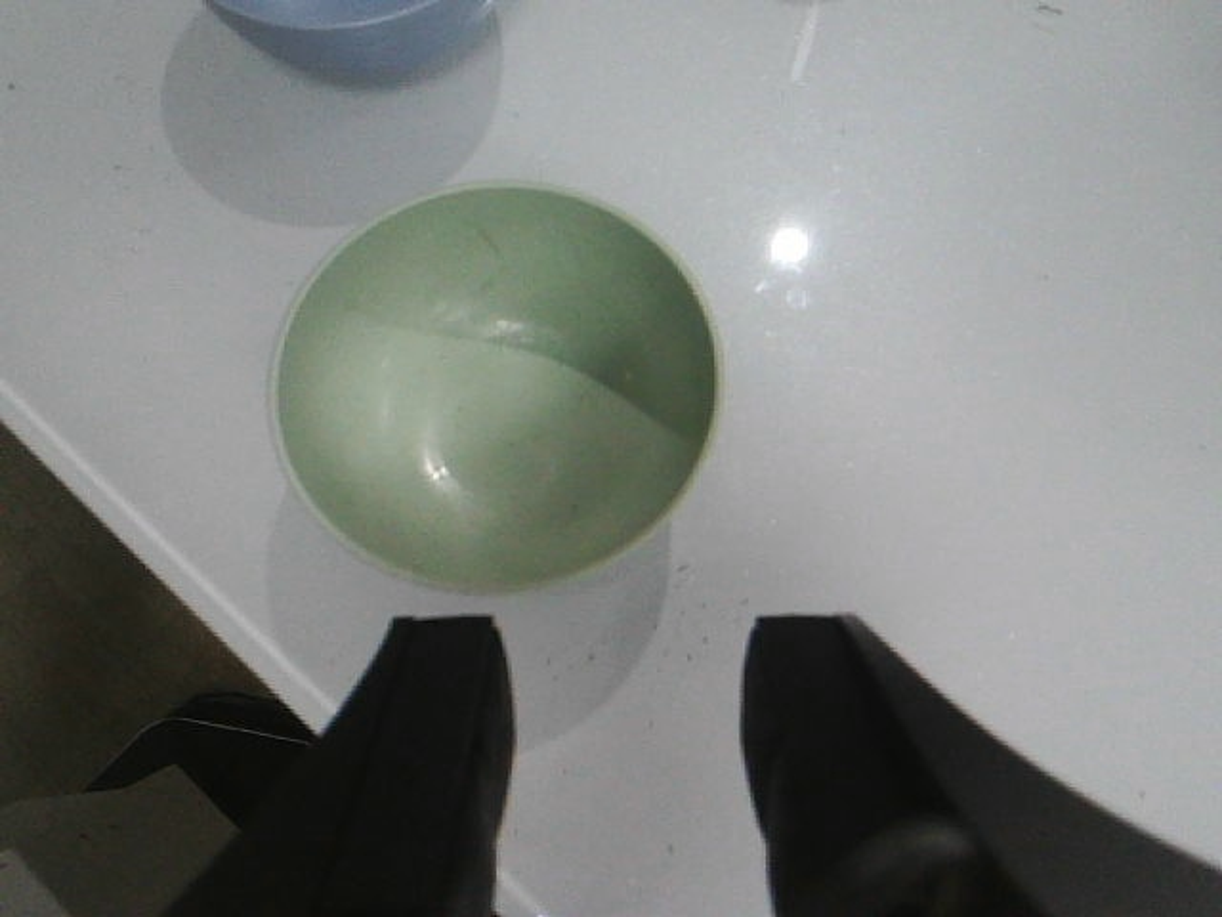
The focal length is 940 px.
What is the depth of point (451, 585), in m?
0.258
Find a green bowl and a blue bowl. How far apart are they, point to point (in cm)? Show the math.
Green bowl: at (493, 381), depth ≈ 32.3 cm
Blue bowl: at (337, 39), depth ≈ 33.3 cm
Offset in the image plane ≈ 13.3 cm
Depth offset = 33.3 − 32.3 = 1.0 cm
Total distance = √(offset in the image plane² + depth offset²) = √(13.3² + 1.0²) = 13.3 cm
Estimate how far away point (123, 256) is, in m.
0.360
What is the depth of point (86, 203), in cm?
36.7
